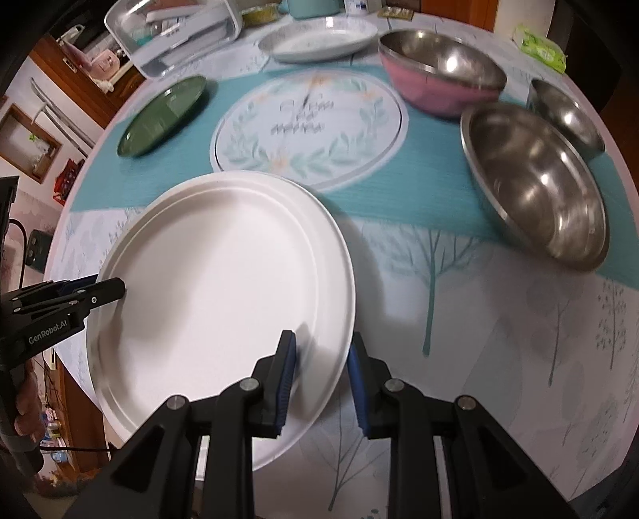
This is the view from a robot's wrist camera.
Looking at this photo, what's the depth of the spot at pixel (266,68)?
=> Somewhere near 0.248 meters.
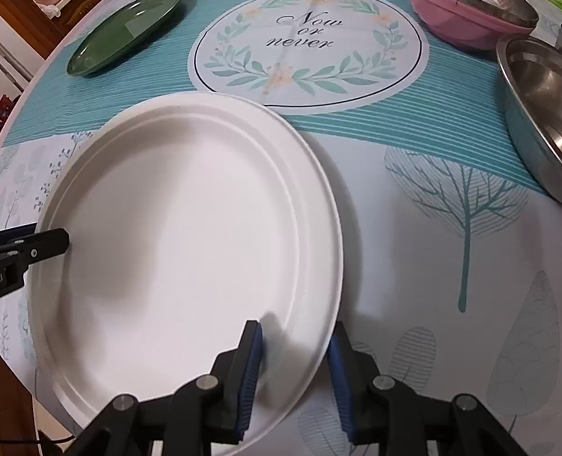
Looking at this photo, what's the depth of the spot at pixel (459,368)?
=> Somewhere near 0.108 meters.
